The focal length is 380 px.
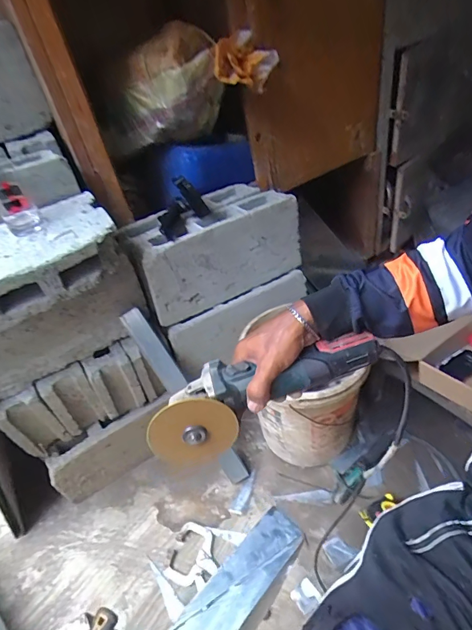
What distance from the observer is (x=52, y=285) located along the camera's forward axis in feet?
2.210

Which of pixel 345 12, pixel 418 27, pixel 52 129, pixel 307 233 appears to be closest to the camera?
pixel 52 129

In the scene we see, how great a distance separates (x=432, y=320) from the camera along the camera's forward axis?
0.456 m

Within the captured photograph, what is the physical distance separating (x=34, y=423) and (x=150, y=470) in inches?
13.34

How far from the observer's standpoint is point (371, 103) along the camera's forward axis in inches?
48.59

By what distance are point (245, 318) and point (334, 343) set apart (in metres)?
0.524

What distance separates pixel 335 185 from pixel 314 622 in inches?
49.32

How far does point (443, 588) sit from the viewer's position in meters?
0.355

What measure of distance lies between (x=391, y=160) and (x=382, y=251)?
36.8cm

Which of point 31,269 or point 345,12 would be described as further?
point 345,12

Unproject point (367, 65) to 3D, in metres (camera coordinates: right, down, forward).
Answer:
(0.402, -0.758, 1.160)

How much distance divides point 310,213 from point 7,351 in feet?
3.806

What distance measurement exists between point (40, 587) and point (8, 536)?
0.179 metres

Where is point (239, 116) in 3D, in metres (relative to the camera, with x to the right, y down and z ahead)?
(0.009, -0.552, 1.058)

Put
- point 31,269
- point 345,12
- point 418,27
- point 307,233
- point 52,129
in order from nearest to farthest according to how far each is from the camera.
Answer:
1. point 31,269
2. point 52,129
3. point 345,12
4. point 418,27
5. point 307,233

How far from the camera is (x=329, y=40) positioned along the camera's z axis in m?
1.031

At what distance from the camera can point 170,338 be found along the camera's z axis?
35.66 inches

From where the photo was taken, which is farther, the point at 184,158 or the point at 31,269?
the point at 184,158

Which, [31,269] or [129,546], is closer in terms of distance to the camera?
[31,269]

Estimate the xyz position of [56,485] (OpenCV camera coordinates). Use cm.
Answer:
(-44.2, 41.8, 93.5)

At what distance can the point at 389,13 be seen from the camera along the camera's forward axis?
42.84 inches

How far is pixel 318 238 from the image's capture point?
5.272 feet

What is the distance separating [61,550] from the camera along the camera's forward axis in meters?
0.934
